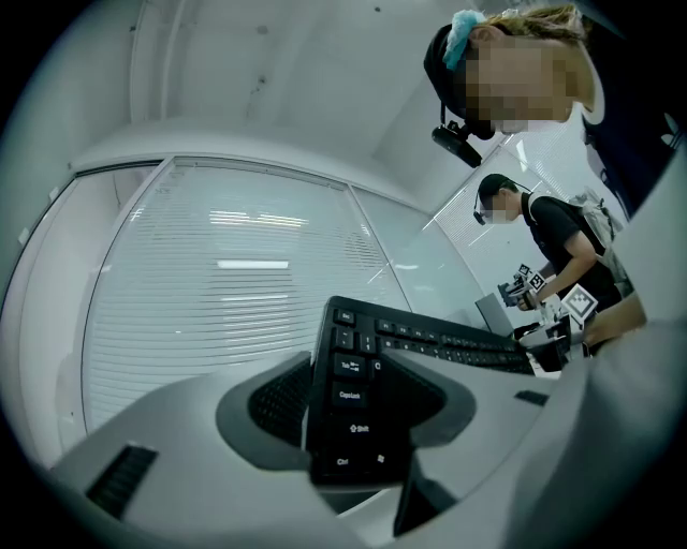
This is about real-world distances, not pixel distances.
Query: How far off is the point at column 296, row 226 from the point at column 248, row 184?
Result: 39 centimeters
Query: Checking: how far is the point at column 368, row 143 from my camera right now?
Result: 177 centimeters
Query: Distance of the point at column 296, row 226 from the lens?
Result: 72 centimeters
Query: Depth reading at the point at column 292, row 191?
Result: 87 centimeters
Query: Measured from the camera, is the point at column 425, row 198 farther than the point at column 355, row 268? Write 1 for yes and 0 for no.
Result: 1
